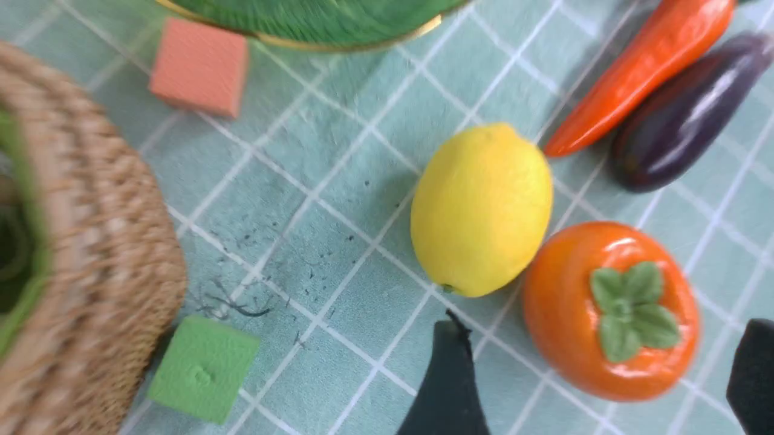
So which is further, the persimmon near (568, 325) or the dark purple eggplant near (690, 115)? The dark purple eggplant
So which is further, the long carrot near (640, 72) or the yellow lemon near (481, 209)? The long carrot
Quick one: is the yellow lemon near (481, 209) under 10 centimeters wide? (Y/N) Y
